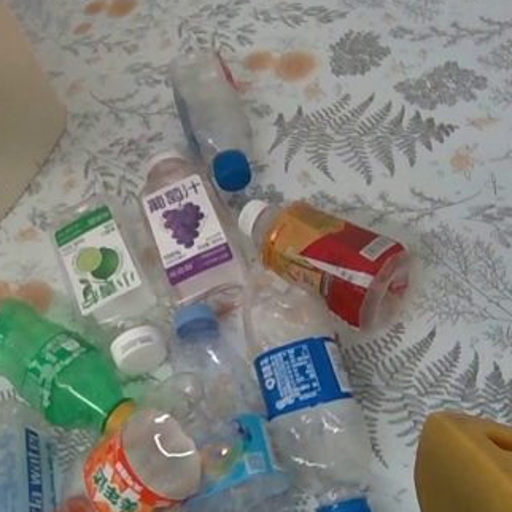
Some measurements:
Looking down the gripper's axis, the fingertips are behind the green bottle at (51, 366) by 28 cm.
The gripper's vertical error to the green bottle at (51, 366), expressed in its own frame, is 22 cm down.
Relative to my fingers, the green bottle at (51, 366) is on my left.
